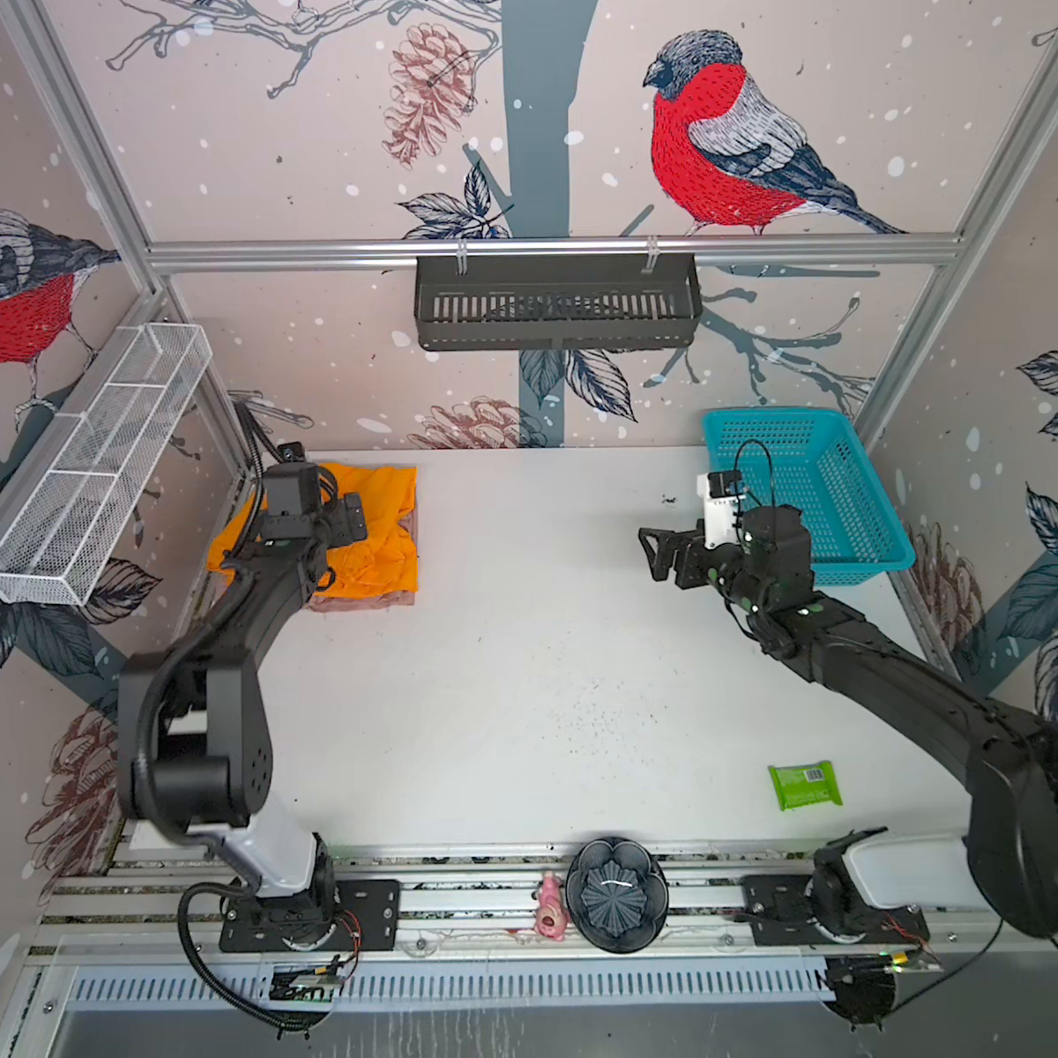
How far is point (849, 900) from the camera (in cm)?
65.3
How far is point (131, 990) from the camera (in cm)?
70.3
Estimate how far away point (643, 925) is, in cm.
71.5
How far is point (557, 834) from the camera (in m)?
0.795
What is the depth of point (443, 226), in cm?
94.3
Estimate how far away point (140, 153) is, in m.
0.865
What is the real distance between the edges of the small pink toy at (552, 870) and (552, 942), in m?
0.070
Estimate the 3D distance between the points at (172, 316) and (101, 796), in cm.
69.8
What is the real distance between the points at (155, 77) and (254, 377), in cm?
47.4
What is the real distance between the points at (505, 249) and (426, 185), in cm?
14.4
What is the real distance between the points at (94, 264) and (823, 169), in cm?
100.2
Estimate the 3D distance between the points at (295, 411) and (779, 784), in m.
0.995
